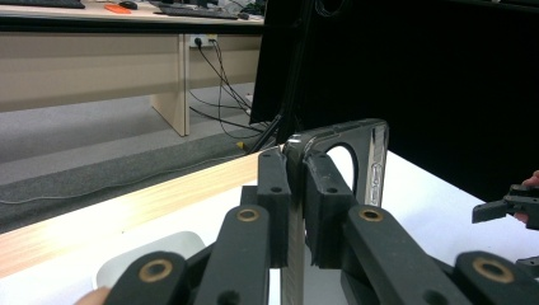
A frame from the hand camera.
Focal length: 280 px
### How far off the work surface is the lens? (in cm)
33.6 cm.

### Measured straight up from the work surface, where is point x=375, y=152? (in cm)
25.4 cm.

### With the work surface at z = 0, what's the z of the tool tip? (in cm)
27.1 cm.

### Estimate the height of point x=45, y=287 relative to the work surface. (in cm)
2.1 cm.

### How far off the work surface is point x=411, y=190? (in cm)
0.0 cm.

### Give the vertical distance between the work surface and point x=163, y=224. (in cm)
2.0 cm.

